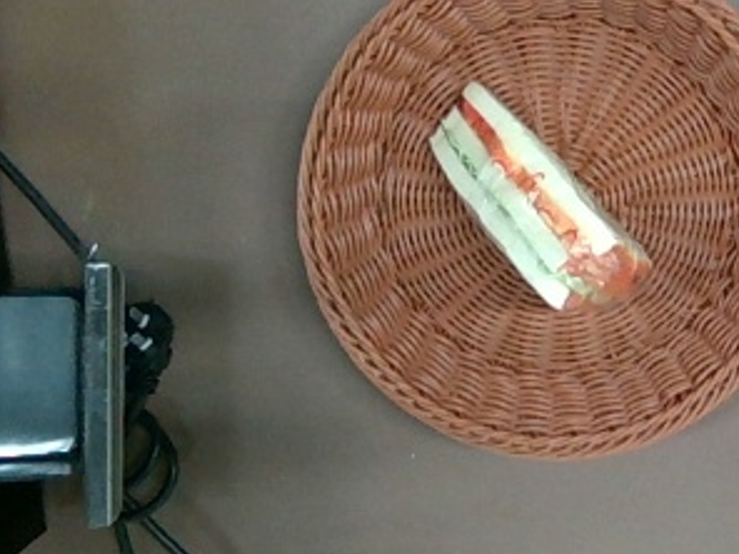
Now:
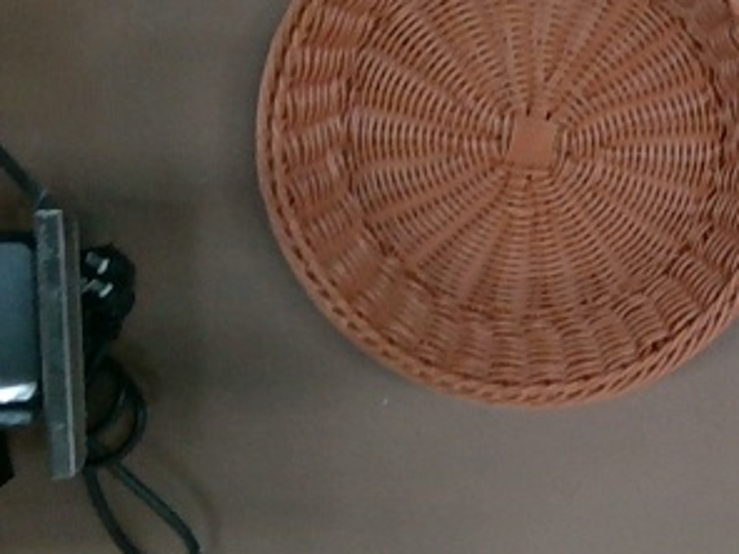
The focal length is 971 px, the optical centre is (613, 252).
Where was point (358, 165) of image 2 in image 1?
[392, 224]
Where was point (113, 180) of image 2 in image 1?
[156, 239]
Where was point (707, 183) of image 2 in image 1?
[727, 240]
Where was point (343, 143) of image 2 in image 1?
[378, 202]
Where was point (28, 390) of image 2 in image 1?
[68, 441]
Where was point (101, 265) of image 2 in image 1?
[142, 320]
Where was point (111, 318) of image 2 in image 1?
[149, 372]
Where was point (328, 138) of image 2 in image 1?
[364, 197]
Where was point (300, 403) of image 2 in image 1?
[330, 457]
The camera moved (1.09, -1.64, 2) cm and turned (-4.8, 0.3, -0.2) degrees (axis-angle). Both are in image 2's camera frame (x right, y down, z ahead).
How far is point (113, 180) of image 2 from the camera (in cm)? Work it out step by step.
Match in image 1: (156, 239)
Lens distortion: small
Without the rotation = (156, 239) rotated by (4.8, -0.3, 0.2) degrees = (148, 156)
Shift in x = 148 - 113 = 35 px
Pixels from centre = 148 - 613 = -465 px
Depth = (focal length · move right - pixels from centre · move ahead) / shift = (971 · 1.09 - (-465) · 2) / 35 = (1058.39 - (-930)) / 35 = 1988.39 / 35 = 56.8 cm
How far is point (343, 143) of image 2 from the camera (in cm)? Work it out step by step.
Match in image 1: (378, 202)
Lens distortion: small
Without the rotation = (378, 202) rotated by (4.8, -0.3, 0.2) degrees = (371, 119)
Shift in x = 371 - 343 = 28 px
Pixels from centre = 371 - 613 = -242 px
Depth = (focal length · move right - pixels from centre · move ahead) / shift = (971 · 1.09 - (-242) · 2) / 28 = (1058.39 - (-484)) / 28 = 1542.39 / 28 = 55.1 cm
